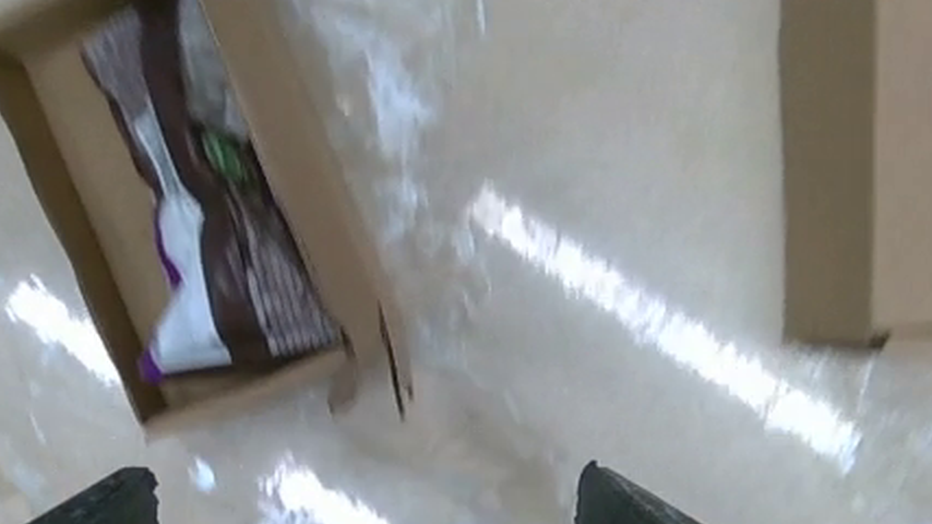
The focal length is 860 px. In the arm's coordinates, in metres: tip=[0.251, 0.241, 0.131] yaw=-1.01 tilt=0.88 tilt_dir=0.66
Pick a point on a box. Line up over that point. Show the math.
Box: at (99, 204)
Going straight down, the gripper lands at: (413, 437)
Gap right in the image: about -0.100 m
Gap up in the image: about 0.074 m
Image right, in the arm's axes = (cos(yaw), sin(yaw)) = (cos(-1.01), sin(-1.01)) = (0.532, -0.847)
Image up, in the arm's axes = (-sin(yaw), cos(yaw)) = (0.847, 0.532)
Move = gap right * image right + gap up * image up = -0.100 * (0.532, -0.847) + 0.074 * (0.847, 0.532) = (0.009, 0.124) m
Target = tip + move = (0.251, 0.241) + (0.009, 0.124) = (0.260, 0.365) m
Distance to move = sqrt(0.009^2 + 0.124^2) = 0.124 m
Already lined up (within 0.02 m)? 0.124 >= 0.02, so no
